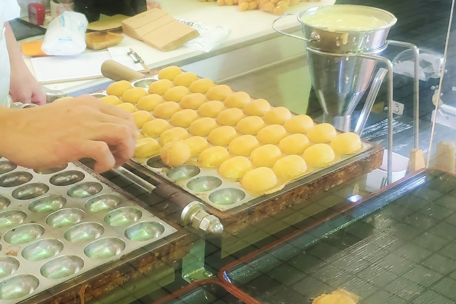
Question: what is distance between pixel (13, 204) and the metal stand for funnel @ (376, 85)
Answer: 0.522 m

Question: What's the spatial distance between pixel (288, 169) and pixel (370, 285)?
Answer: 0.172 m

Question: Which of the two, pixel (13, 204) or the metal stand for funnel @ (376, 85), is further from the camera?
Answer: the metal stand for funnel @ (376, 85)

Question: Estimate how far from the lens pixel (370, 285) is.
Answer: 0.818 m

